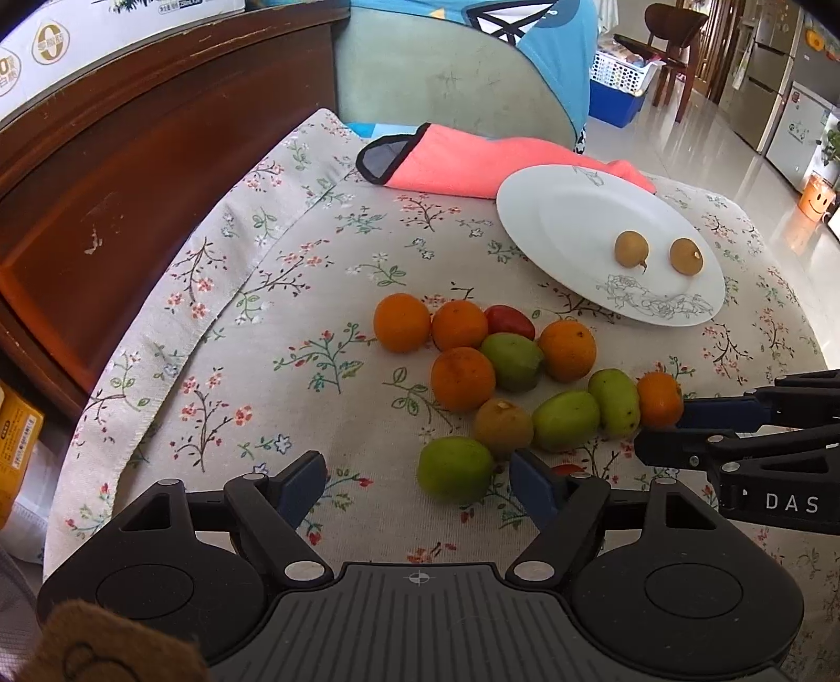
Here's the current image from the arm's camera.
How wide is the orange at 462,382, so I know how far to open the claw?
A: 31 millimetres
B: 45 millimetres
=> A: 31 millimetres
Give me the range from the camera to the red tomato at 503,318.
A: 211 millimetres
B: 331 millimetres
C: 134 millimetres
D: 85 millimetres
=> A: 211 millimetres
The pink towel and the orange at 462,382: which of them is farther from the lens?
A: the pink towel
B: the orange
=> A: the pink towel
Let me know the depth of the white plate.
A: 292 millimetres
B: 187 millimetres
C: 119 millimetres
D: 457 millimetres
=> A: 292 millimetres
